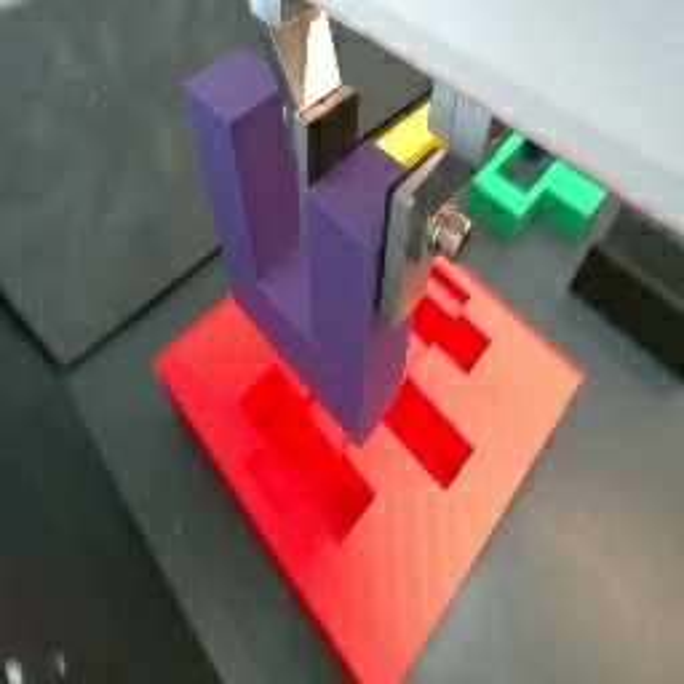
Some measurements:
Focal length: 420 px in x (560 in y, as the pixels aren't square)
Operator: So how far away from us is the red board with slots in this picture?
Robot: The depth is 25.7 centimeters.
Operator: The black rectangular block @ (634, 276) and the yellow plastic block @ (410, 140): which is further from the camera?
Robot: The yellow plastic block sits farther back.
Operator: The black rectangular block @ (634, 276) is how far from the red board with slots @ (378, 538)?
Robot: The distance is about 29.9 centimeters.
